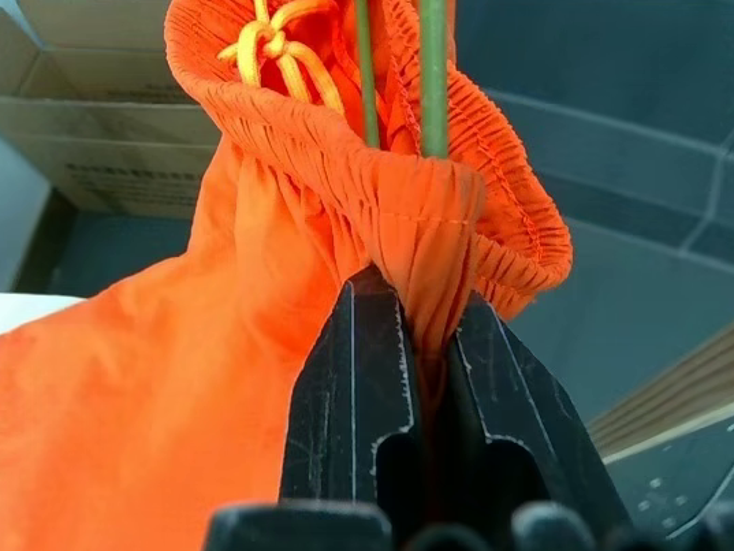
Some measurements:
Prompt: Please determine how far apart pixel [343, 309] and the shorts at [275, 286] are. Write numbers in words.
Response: sixty-five millimetres

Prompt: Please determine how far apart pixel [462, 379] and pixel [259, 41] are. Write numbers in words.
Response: one hundred fifteen millimetres

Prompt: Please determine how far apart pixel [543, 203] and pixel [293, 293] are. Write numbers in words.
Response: sixty-two millimetres

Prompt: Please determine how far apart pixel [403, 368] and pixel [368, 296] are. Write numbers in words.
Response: thirteen millimetres

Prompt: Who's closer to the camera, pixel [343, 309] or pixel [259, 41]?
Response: pixel [343, 309]

